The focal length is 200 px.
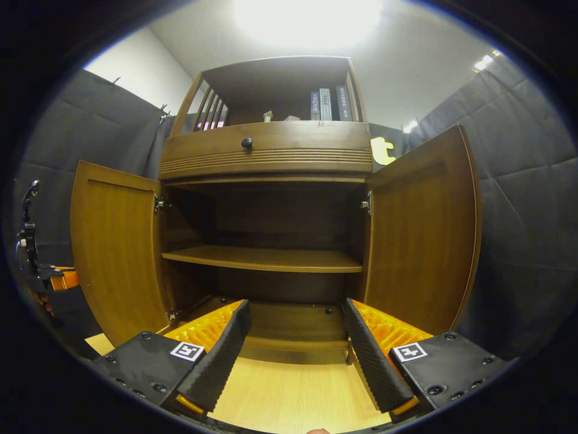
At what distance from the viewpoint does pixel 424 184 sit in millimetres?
190

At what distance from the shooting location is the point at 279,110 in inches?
30.02

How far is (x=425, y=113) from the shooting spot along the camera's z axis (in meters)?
0.94

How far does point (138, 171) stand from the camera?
849 millimetres

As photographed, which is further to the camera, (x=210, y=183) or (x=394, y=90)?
(x=394, y=90)

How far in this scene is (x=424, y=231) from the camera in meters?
0.19

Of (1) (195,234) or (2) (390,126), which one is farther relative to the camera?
(2) (390,126)

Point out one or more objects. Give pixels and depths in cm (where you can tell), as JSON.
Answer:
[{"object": "pale wooden floor", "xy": [292, 392]}, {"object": "small round knob", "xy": [247, 144], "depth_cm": 39.9}]

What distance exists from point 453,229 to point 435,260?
4.8 centimetres

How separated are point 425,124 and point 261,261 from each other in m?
1.31

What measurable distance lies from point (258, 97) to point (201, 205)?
60.2cm

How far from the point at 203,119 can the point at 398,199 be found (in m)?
0.73

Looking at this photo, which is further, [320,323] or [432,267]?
[320,323]

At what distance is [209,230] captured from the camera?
2.350 feet

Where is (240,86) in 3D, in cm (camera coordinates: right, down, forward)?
(-21.9, -63.8, 63.4)

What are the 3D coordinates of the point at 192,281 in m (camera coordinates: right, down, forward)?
(-0.341, 0.254, 0.586)

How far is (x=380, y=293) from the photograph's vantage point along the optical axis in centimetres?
30.7

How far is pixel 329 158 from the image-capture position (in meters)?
0.39
